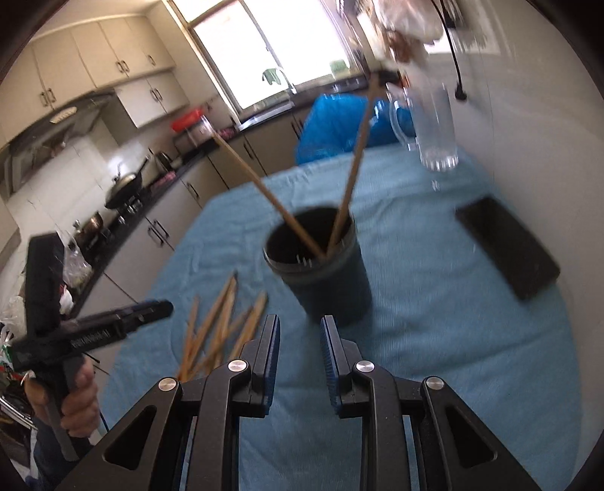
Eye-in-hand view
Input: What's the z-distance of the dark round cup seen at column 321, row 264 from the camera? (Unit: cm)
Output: Estimated at 16.7cm.
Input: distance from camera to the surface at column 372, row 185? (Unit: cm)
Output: Depth: 38.4cm.
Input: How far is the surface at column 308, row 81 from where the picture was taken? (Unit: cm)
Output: Depth: 150.7cm.
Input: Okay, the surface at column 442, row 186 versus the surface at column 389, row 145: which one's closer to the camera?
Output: The surface at column 442, row 186 is closer.
